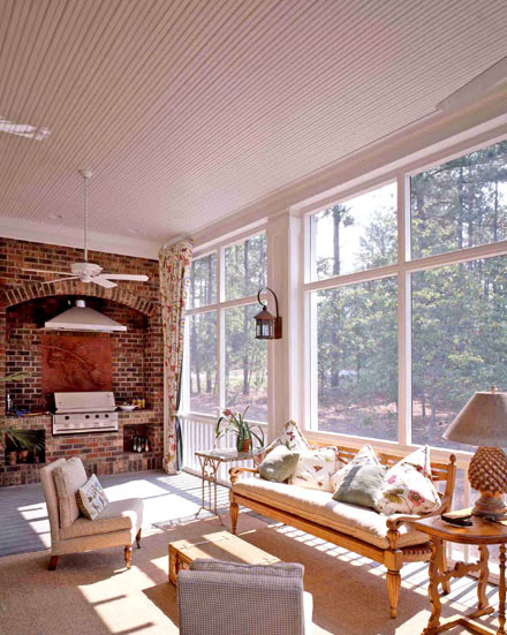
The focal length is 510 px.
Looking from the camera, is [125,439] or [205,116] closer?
[205,116]

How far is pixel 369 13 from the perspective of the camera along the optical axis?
2.73 meters

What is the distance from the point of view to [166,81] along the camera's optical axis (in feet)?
11.0

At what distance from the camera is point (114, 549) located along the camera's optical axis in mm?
4158

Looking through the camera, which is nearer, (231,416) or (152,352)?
(231,416)

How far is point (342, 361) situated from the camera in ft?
16.1

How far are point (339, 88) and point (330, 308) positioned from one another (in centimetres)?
220

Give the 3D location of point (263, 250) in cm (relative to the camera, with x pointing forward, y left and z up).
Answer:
(611, -12, 80)

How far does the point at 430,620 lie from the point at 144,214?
17.0 feet

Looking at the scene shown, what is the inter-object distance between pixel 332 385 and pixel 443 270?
1.60m

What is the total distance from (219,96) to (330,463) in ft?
9.86

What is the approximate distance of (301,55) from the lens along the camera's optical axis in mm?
3091

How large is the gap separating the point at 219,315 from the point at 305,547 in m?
3.36

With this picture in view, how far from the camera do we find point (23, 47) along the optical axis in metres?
3.00

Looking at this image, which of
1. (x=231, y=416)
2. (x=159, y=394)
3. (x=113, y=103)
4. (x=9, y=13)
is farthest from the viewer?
(x=159, y=394)

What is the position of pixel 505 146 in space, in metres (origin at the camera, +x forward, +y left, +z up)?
(3.70, -1.80, 1.22)

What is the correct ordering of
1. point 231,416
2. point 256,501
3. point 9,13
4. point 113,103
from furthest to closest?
point 231,416, point 256,501, point 113,103, point 9,13

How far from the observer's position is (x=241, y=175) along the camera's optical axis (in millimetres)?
5044

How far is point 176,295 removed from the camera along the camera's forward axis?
23.6ft

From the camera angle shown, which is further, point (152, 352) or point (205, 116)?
point (152, 352)

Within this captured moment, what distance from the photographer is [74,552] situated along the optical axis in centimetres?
372

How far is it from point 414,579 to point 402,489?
28.3 inches

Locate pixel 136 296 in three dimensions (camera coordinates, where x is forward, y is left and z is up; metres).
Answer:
(7.57, 1.74, 0.31)
